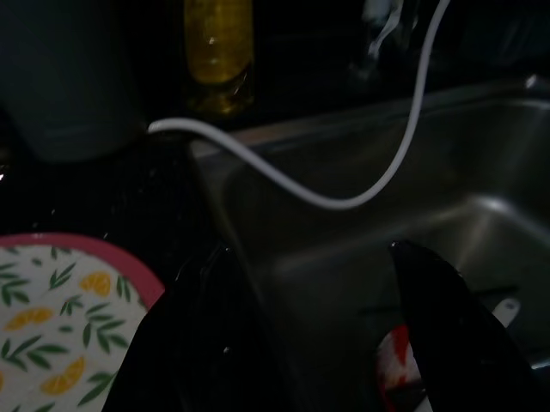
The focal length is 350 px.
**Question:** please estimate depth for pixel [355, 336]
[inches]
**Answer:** 16.6 inches.

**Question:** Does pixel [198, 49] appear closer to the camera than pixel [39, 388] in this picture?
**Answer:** Nope.

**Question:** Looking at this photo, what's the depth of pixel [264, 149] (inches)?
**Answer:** 15.0 inches.

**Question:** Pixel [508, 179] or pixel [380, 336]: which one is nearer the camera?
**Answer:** Pixel [380, 336].

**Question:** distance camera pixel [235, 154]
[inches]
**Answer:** 14.4 inches.

